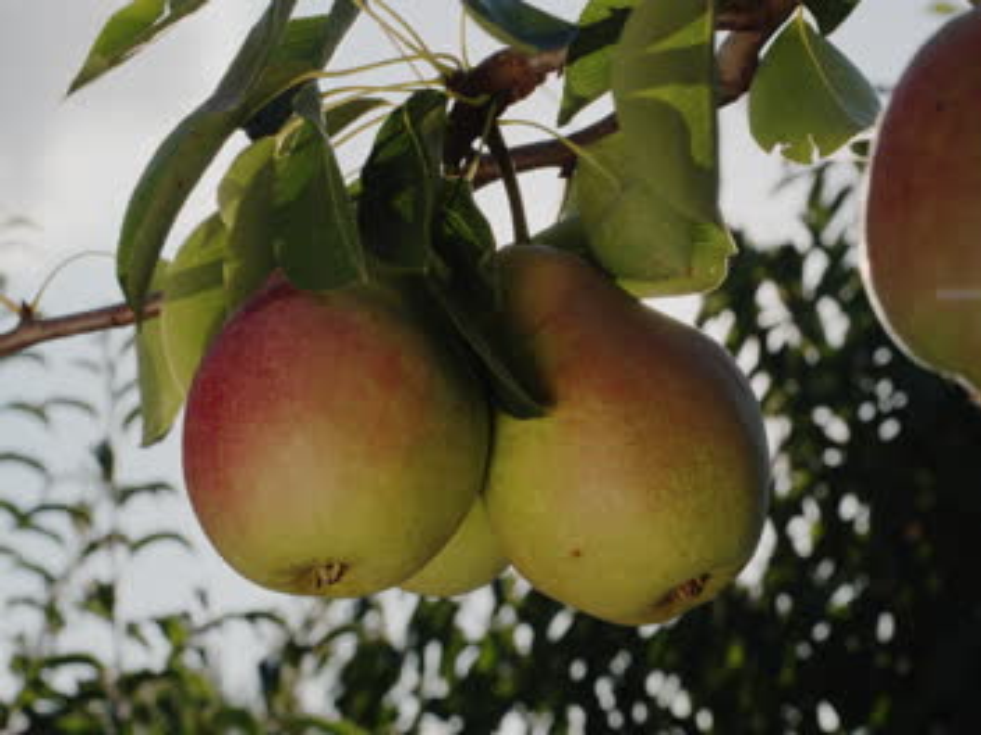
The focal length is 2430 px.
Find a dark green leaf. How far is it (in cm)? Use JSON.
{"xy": [477, 299], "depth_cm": 56.9}
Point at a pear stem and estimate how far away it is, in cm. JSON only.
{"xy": [508, 182], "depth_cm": 60.7}
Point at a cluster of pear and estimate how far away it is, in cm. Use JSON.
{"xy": [464, 474], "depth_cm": 54.5}
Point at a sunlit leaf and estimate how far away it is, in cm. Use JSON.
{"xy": [809, 96], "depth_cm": 64.5}
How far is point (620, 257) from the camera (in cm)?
59.4
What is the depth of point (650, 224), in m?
0.582
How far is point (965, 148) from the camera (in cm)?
41.8
